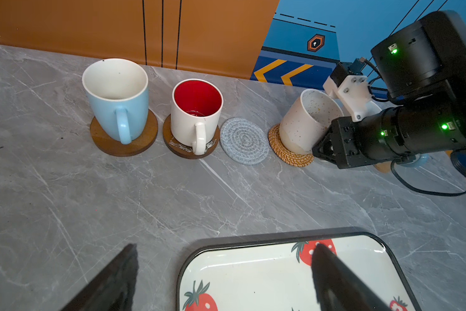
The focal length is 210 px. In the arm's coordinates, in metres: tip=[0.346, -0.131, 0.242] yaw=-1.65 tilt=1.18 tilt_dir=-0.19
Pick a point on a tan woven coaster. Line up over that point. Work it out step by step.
Tan woven coaster: at (289, 155)
Going straight down, the gripper lands at: (178, 300)
Offset right in the picture ≈ 0.197 m
Offset up in the picture ≈ 0.229 m
Picture right, in the arm's axes = (cos(yaw), sin(yaw)) = (cos(-1.65), sin(-1.65)) = (-0.079, -0.997)
Picture up, in the arm's axes = (-sin(yaw), cos(yaw)) = (0.997, -0.079)
Move = offset right * picture right + offset up * picture up = 0.197 * (-0.079, -0.997) + 0.229 * (0.997, -0.079) = (0.213, -0.214) m
Target = tip + move = (0.346, -0.131) + (0.213, -0.214) = (0.559, -0.345) m
Distance to move = sqrt(0.213^2 + (-0.214)^2) = 0.302 m
Lined up before moving (within 0.02 m)? 0.302 >= 0.02, so no
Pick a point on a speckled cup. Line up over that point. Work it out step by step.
Speckled cup: at (303, 121)
Going straight down, the gripper lands at: (178, 300)
Offset right in the picture ≈ 0.177 m
Offset up in the picture ≈ 0.231 m
Picture right, in the arm's axes = (cos(yaw), sin(yaw)) = (cos(-1.65), sin(-1.65)) = (-0.079, -0.997)
Picture up, in the arm's axes = (-sin(yaw), cos(yaw)) = (0.997, -0.079)
Move = offset right * picture right + offset up * picture up = 0.177 * (-0.079, -0.997) + 0.231 * (0.997, -0.079) = (0.216, -0.195) m
Target = tip + move = (0.346, -0.131) + (0.216, -0.195) = (0.562, -0.326) m
Distance to move = sqrt(0.216^2 + (-0.195)^2) = 0.291 m
Lined up before moving (within 0.02 m)? 0.291 >= 0.02, so no
